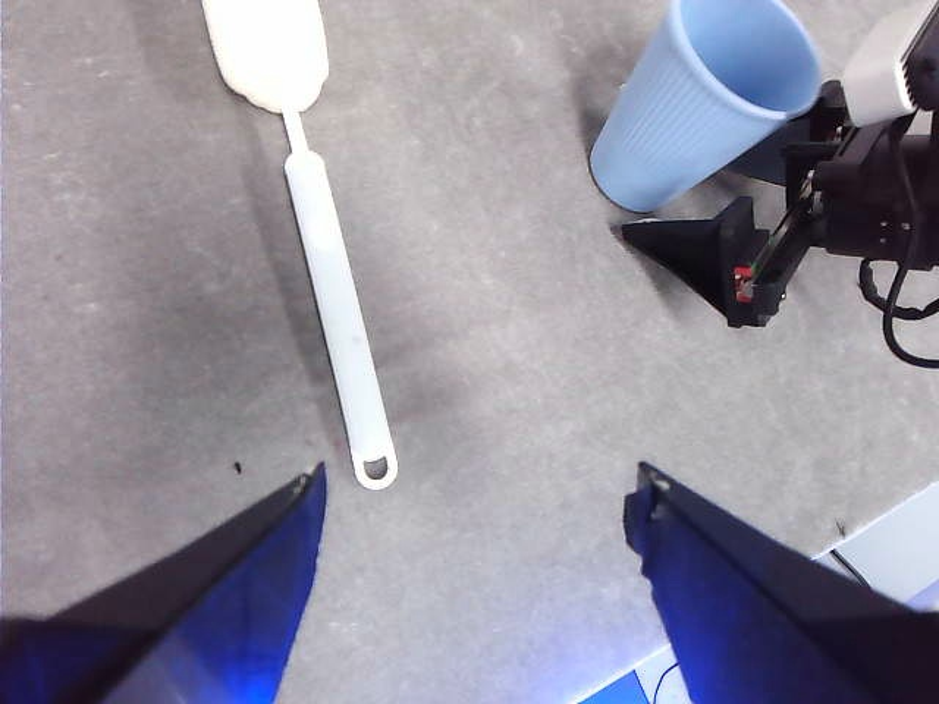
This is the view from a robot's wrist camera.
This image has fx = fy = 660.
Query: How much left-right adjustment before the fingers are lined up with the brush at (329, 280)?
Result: Left 7.3 cm
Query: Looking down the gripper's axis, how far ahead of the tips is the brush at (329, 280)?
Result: 20.2 cm
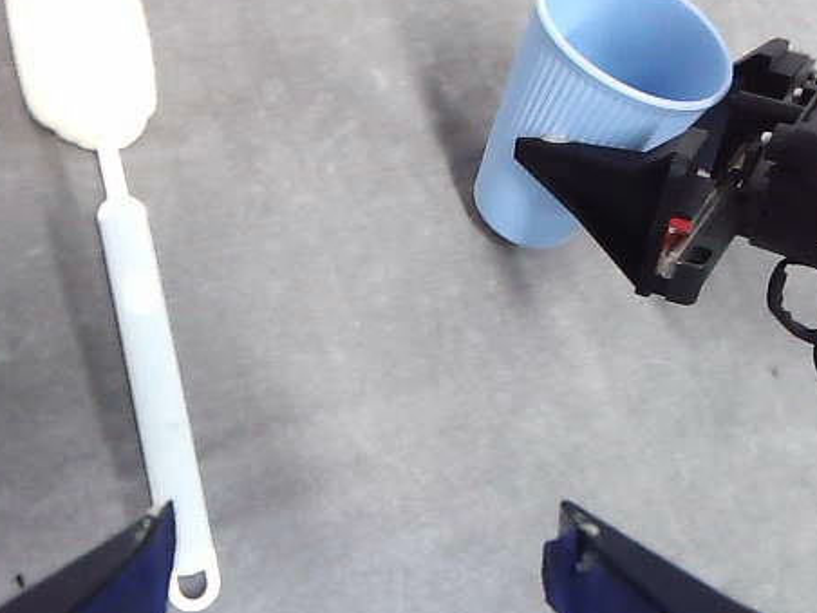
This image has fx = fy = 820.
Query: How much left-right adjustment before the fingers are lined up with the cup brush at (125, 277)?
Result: Left 9.7 cm
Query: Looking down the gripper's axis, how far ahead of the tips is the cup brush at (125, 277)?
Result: 21.4 cm
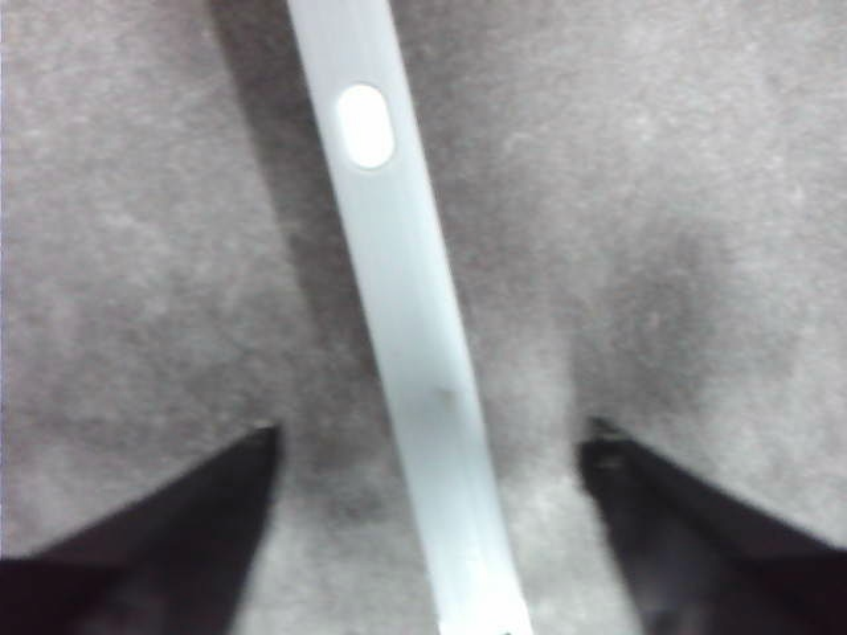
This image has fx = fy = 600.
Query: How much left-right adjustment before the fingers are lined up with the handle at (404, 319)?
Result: Left 0.7 cm
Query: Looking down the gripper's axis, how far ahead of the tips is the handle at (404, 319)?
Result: 1.0 cm
